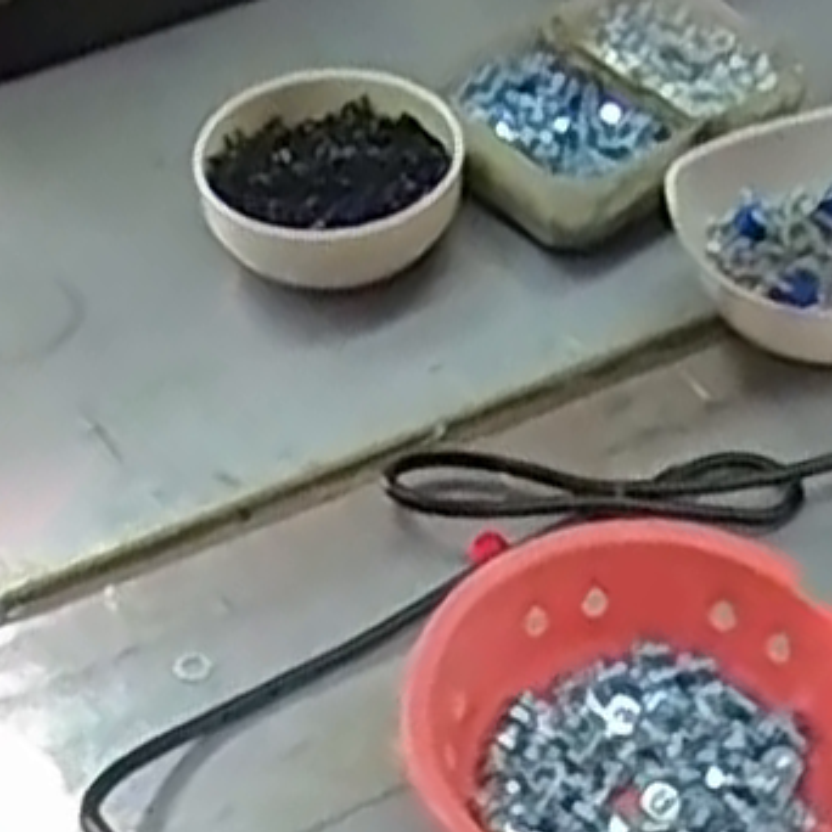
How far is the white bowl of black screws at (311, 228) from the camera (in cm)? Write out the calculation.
Opposite edges: (191, 172), (463, 172)
Physical size ≈ 14.3 cm
Size in pixels = 463 − 191 = 272 px
Focal length ≈ 1710 px
Distance = focal length × physical size ÷ size in pixels = 1710 × 14.3 ÷ 272 = 89.9 cm
